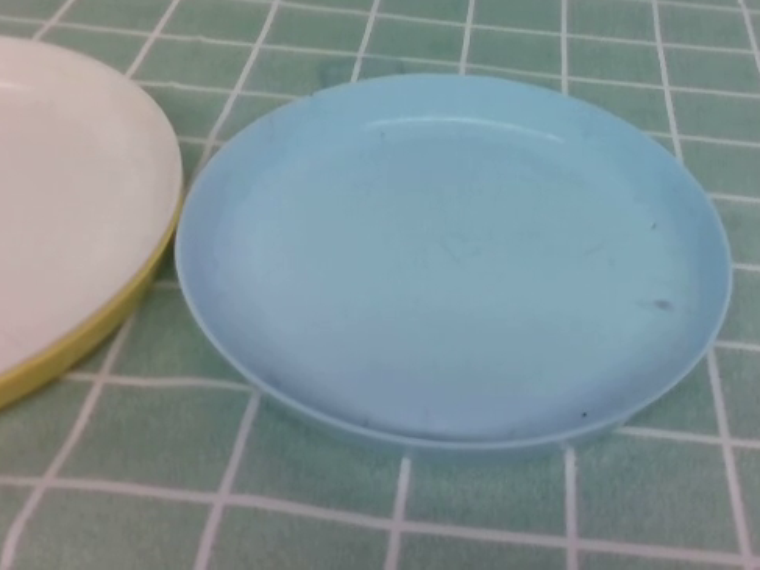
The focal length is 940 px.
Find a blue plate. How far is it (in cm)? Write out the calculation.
Position in the image: (453, 250)
Edge pixels: (175, 263), (732, 263)
Size in pixels = 732 - 175 = 557 px
Actual size ≈ 19.0 cm
Distance = focal length × actual size / size in pixels = 940 × 19.0 / 557 = 32.1 cm
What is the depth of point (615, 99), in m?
0.443
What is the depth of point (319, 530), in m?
0.260
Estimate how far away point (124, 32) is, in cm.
44.7
